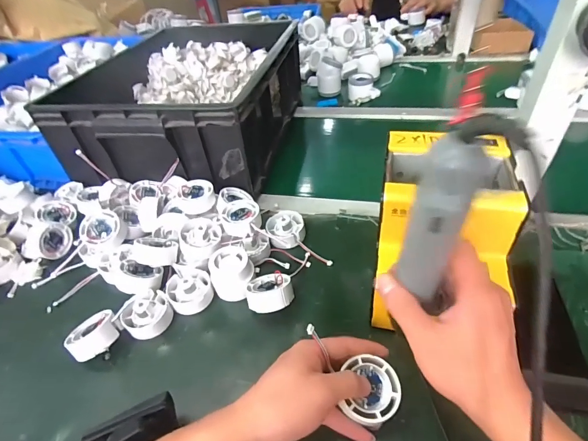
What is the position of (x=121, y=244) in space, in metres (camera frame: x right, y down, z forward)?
(-0.246, 0.034, 0.494)

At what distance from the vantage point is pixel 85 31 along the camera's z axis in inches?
44.47

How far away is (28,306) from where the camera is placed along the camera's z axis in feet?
1.59

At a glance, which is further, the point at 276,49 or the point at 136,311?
the point at 276,49

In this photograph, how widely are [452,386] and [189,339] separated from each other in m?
0.28

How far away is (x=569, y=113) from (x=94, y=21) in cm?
135.7

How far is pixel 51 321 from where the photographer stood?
0.45m

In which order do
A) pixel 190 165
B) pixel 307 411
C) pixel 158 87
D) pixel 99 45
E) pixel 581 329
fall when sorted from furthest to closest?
pixel 99 45
pixel 158 87
pixel 190 165
pixel 581 329
pixel 307 411

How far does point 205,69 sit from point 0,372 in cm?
64.8

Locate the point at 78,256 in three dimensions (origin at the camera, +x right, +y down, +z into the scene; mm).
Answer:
(-309, 52, 496)

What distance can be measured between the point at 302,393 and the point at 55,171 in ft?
1.98

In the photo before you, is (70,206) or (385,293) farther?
(70,206)

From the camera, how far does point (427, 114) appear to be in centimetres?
73.7

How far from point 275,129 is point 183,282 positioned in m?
0.37

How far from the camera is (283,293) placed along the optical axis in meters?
0.39

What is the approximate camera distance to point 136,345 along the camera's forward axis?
1.294 feet

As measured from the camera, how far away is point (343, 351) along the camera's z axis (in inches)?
12.32

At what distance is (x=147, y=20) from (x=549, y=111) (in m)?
1.43

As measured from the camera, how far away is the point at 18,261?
0.51m

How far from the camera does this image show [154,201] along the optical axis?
51.8 centimetres

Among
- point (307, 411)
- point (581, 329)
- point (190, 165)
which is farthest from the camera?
point (190, 165)

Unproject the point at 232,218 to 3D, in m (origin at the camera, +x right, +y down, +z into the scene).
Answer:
(-0.084, -0.003, 0.476)

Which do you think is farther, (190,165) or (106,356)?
(190,165)
